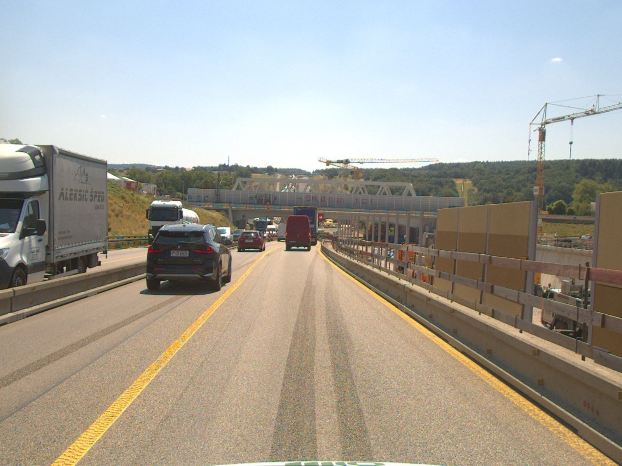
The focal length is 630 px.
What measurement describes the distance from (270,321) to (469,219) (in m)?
22.6

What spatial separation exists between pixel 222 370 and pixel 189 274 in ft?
25.7

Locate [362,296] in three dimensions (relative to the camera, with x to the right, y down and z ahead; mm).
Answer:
(1233, 1456, 15076)

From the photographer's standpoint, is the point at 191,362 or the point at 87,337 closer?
the point at 191,362

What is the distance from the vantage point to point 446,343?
8907mm

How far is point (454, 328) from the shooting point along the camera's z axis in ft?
29.4

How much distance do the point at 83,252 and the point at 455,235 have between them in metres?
22.2

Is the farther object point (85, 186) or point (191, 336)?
point (85, 186)

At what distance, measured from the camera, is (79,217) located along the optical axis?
16.3m

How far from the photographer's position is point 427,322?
10.4 meters

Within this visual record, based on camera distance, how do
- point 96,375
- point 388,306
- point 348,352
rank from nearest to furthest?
1. point 96,375
2. point 348,352
3. point 388,306

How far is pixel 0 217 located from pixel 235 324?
7835mm

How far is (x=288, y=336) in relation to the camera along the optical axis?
30.2ft

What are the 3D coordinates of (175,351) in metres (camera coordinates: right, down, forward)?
(-1.72, 1.43, 7.92)

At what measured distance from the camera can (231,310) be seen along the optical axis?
1200cm

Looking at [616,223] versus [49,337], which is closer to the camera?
[49,337]

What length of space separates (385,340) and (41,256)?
345 inches

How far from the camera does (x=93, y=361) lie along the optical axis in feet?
23.9

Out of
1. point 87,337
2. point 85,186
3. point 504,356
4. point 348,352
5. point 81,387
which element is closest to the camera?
point 81,387

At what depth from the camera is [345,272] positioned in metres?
24.2

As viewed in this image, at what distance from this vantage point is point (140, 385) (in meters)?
6.21

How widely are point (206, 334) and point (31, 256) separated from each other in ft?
20.3

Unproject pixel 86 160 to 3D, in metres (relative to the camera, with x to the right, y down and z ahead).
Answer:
(-5.96, -1.83, 16.52)
